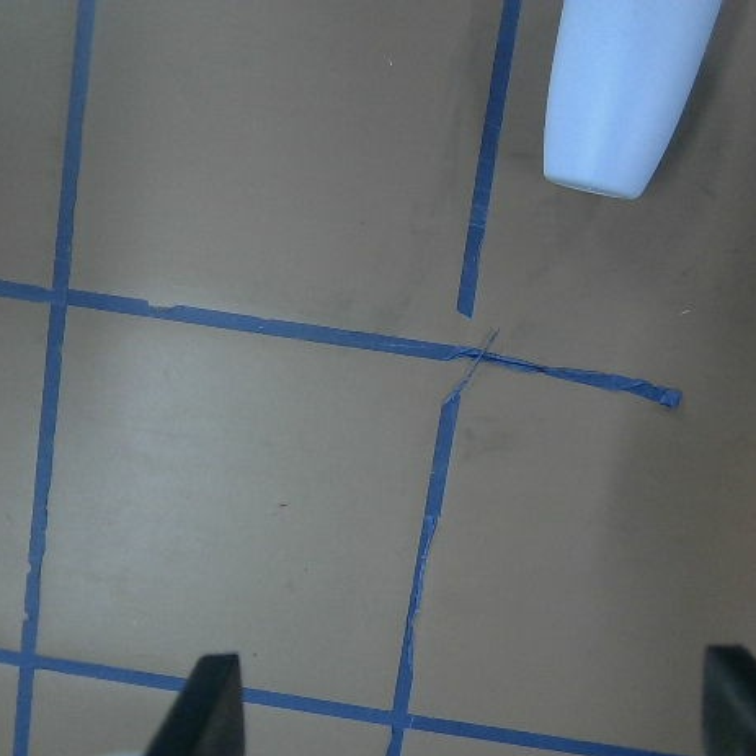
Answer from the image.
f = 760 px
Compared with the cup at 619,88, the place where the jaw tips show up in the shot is lower.
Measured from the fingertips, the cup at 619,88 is 12.2 in away.
